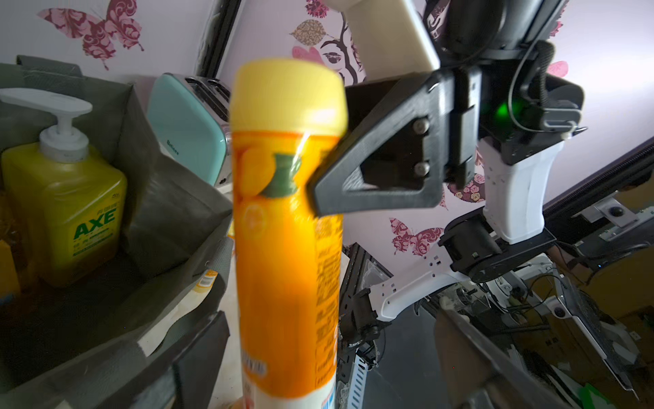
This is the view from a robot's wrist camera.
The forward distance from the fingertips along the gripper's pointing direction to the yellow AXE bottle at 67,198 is 168 mm.
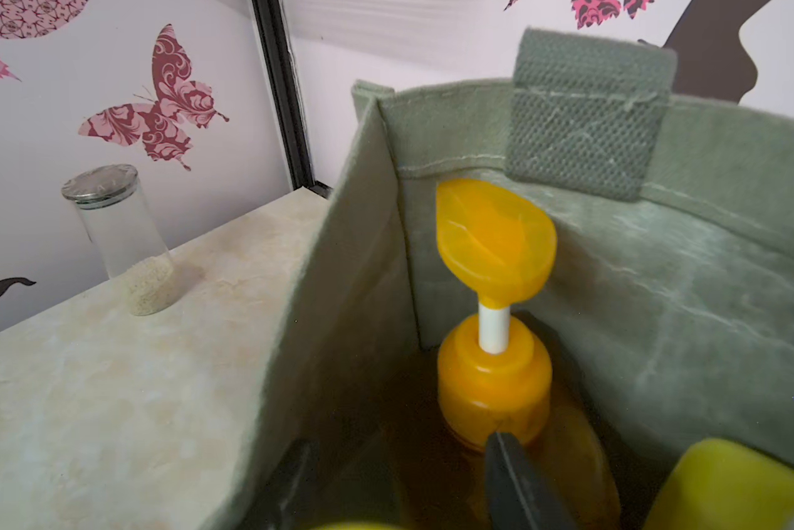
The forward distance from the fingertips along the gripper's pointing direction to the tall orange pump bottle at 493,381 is 31 mm.
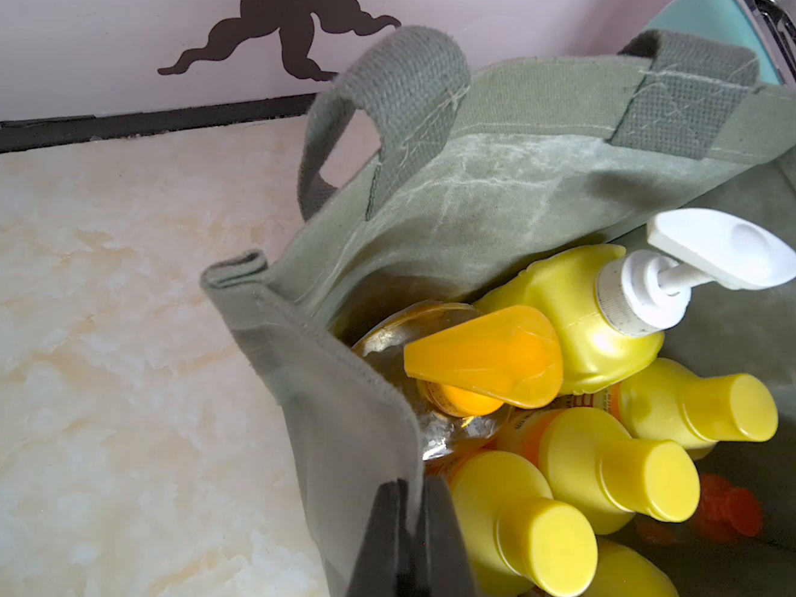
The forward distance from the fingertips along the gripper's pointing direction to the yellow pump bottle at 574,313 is 107 mm.
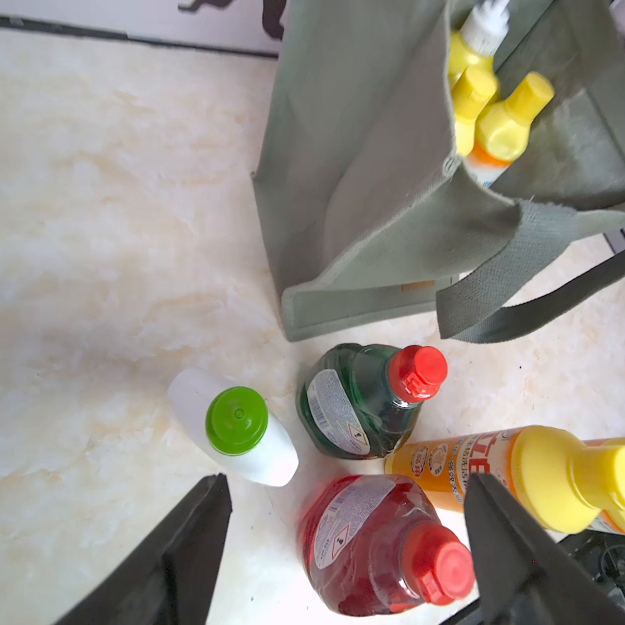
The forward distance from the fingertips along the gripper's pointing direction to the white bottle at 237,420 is 55 mm.
